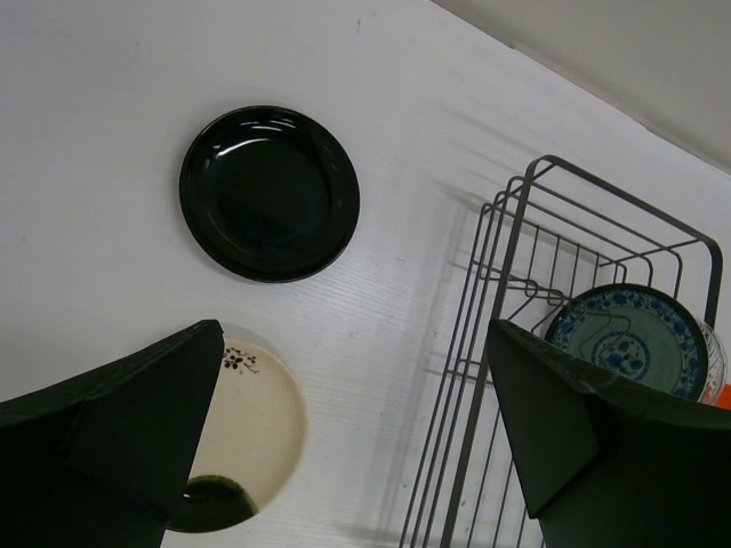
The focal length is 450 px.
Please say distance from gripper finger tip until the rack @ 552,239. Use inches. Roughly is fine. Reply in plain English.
Measured from the fingertips, the rack @ 552,239 is 17 inches away.

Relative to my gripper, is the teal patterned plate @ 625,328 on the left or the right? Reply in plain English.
In the photo, the teal patterned plate @ 625,328 is found to the right of the gripper.

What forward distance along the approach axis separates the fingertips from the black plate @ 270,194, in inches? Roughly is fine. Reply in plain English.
The axial distance from the jaws to the black plate @ 270,194 is 9 inches.

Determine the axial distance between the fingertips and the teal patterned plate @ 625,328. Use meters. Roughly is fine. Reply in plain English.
The axial distance from the jaws to the teal patterned plate @ 625,328 is 0.16 meters.

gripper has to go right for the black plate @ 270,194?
No

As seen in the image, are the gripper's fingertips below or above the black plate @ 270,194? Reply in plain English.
In the image, the gripper's fingertips are below the black plate @ 270,194.

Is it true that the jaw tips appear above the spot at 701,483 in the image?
Yes.

